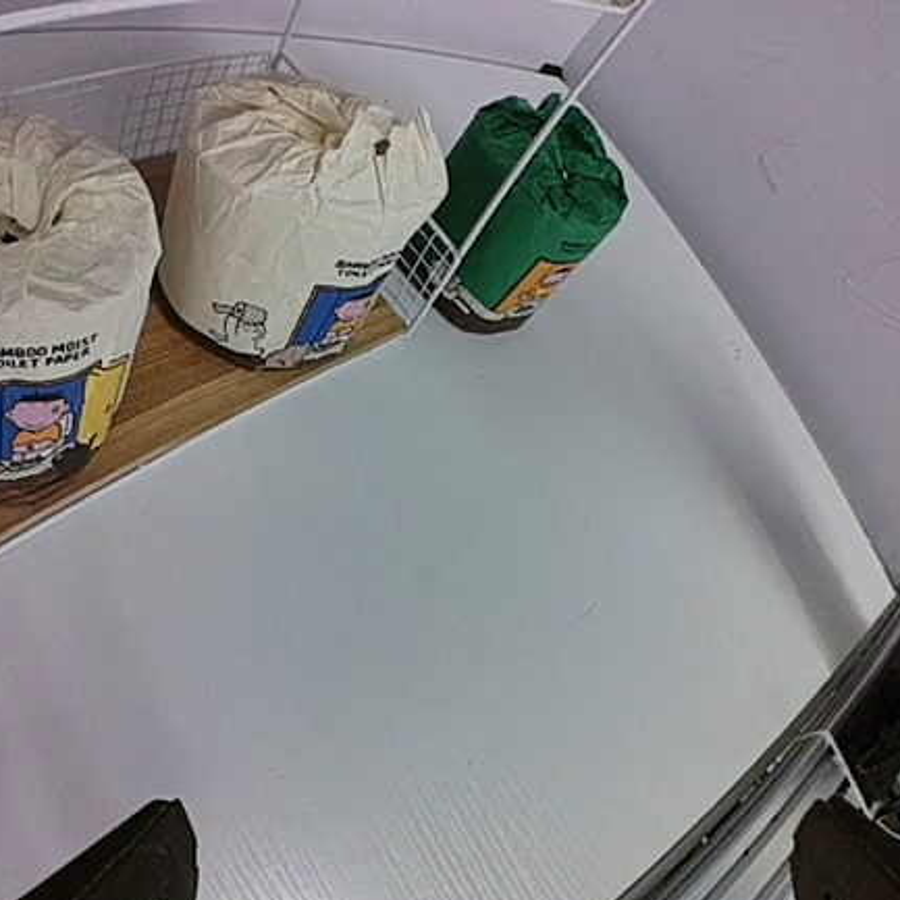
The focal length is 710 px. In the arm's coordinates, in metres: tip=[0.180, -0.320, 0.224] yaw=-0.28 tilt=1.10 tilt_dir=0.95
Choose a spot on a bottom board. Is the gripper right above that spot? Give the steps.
Bottom board: at (188, 389)
Where the gripper would land: (210, 851)
Error right in the picture ≈ -0.050 m
Error up in the picture ≈ 0.210 m
Picture right, in the arm's axes = (cos(yaw), sin(yaw)) = (cos(-0.28), sin(-0.28)) = (0.961, -0.276)
Picture up, in the arm's axes = (-sin(yaw), cos(yaw)) = (0.276, 0.961)
Move = error right × picture right + error up × picture up = -0.050 × (0.961, -0.276) + 0.210 × (0.276, 0.961) = (0.010, 0.216) m
New position = tip + move = (0.180, -0.320) + (0.010, 0.216) = (0.190, -0.104) m
Length of the move = √(0.010² + 0.216²) = 0.216 m
Lined up (within 0.02 m)? 0.216 ≥ 0.02, so no
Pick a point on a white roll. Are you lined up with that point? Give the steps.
White roll: at (15, 248)
Where the gripper would land: (210, 851)
Error right in the picture ≈ -0.128 m
Error up in the picture ≈ 0.162 m
Picture right, in the arm's axes = (cos(yaw), sin(yaw)) = (cos(-0.28), sin(-0.28)) = (0.961, -0.276)
Picture up, in the arm's axes = (-sin(yaw), cos(yaw)) = (0.276, 0.961)
Move = error right × picture right + error up × picture up = -0.128 × (0.961, -0.276) + 0.162 × (0.276, 0.961) = (-0.078, 0.191) m
New position = tip + move = (0.180, -0.320) + (-0.078, 0.191) = (0.102, -0.129) m
Length of the move = √((-0.078)² + 0.191²) = 0.206 m
Lined up (within 0.02 m)? 0.206 ≥ 0.02, so no
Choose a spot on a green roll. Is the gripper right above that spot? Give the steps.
Green roll: at (566, 202)
Where the gripper would land: (210, 851)
Error right in the picture ≈ 0.114 m
Error up in the picture ≈ 0.353 m
Picture right, in the arm's axes = (cos(yaw), sin(yaw)) = (cos(-0.28), sin(-0.28)) = (0.961, -0.276)
Picture up, in the arm's axes = (-sin(yaw), cos(yaw)) = (0.276, 0.961)
Move = error right × picture right + error up × picture up = 0.114 × (0.961, -0.276) + 0.353 × (0.276, 0.961) = (0.207, 0.308) m
New position = tip + move = (0.180, -0.320) + (0.207, 0.308) = (0.387, -0.012) m
Length of the move = √(0.207² + 0.308²) = 0.371 m
Lined up (within 0.02 m)? 0.371 ≥ 0.02, so no
